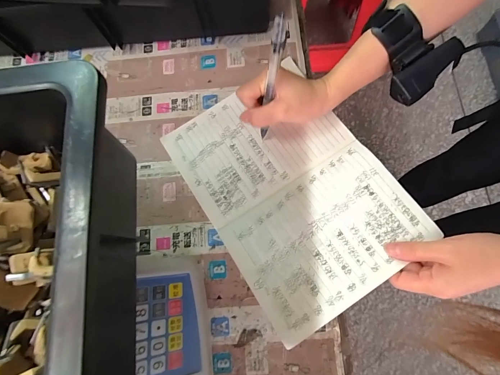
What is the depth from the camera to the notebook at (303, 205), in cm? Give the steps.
Edge pixels: (227, 96), (369, 293)
Actual span parallel to the image plane ≈ 27.7 cm
Span in pixels = √((369 - 227)² + (293 - 96)²) = 243 px
Focal length ≈ 280 px
Distance = focal length · actual span / span in pixels = 280 · 27.7 / 243 = 31.9 cm
